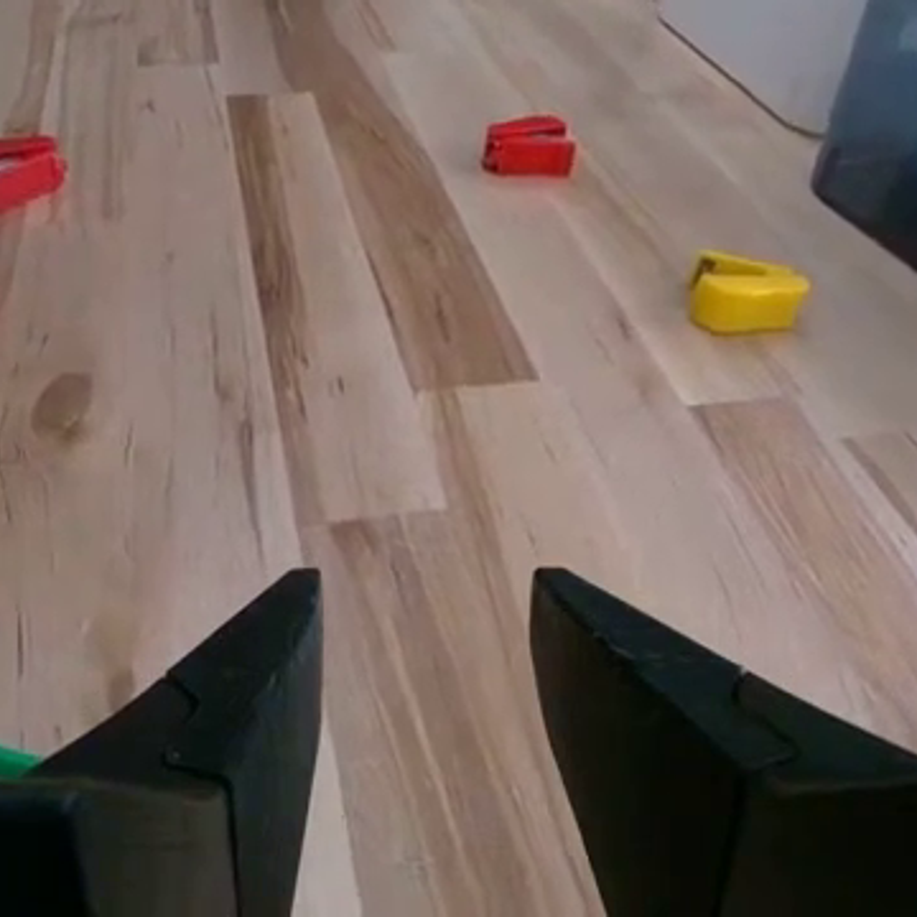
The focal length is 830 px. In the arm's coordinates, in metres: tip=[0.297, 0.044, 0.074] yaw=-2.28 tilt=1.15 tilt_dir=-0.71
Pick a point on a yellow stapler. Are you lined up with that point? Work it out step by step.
Yellow stapler: at (747, 294)
Spot straight below the gripper: (415, 850)
Offset right in the picture ≈ 0.125 m
Offset up in the picture ≈ 0.183 m
Picture right, in the arm's axes = (cos(yaw), sin(yaw)) = (cos(-2.28), sin(-2.28)) = (-0.651, -0.759)
Picture up, in the arm's axes = (-sin(yaw), cos(yaw)) = (0.759, -0.651)
Move = offset right × picture right + offset up × picture up = 0.125 × (-0.651, -0.759) + 0.183 × (0.759, -0.651) = (0.058, -0.214) m
Target = tip + move = (0.297, 0.044) + (0.058, -0.214) = (0.355, -0.170) m
Distance to move = √(0.058² + (-0.214)²) = 0.222 m
Lined up (within 0.02 m)? 0.222 ≥ 0.02, so no
